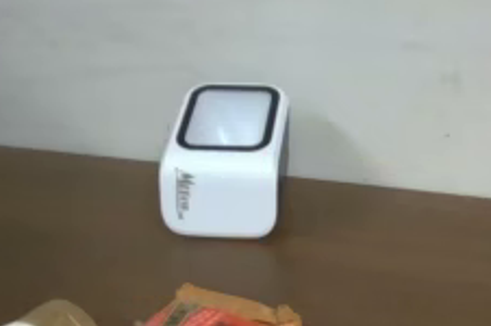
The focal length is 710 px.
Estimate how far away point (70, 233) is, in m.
0.58
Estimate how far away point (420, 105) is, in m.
0.64
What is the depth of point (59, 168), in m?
0.71
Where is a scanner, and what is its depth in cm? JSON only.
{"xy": [224, 159], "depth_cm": 55.7}
